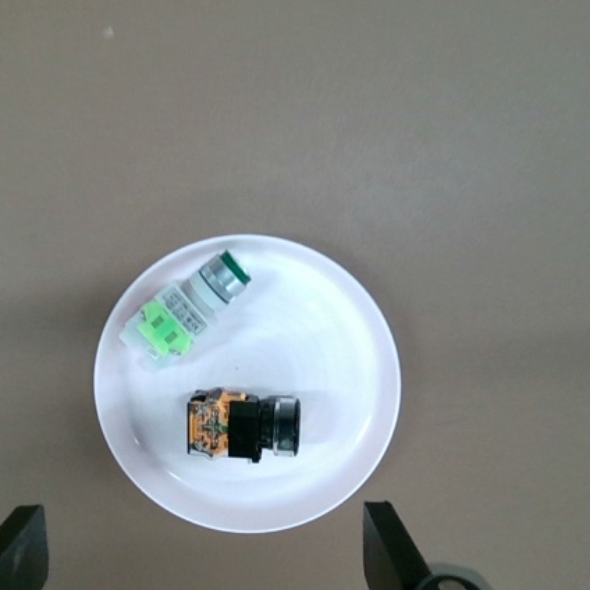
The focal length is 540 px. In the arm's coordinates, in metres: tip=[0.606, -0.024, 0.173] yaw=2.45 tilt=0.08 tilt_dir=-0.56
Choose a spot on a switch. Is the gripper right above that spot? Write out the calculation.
Switch: at (242, 426)
Where the gripper would land: (241, 375)
Gap right in the picture ≈ 0.002 m
Gap up in the picture ≈ -0.023 m
Picture right, in the arm's axes = (cos(yaw), sin(yaw)) = (cos(2.45), sin(2.45)) = (-0.770, 0.638)
Picture up, in the arm's axes = (-sin(yaw), cos(yaw)) = (-0.638, -0.770)
Move = gap right · picture right + gap up · picture up = 0.002 · (-0.770, 0.638) + (-0.023) · (-0.638, -0.770) = (0.013, 0.019) m
Goal = tip + move = (0.606, -0.024) + (0.013, 0.019) = (0.619, -0.005) m
Length of the move = √(0.013² + 0.019²) = 0.023 m
Lined up (within 0.02 m)? 0.023 ≥ 0.02, so no
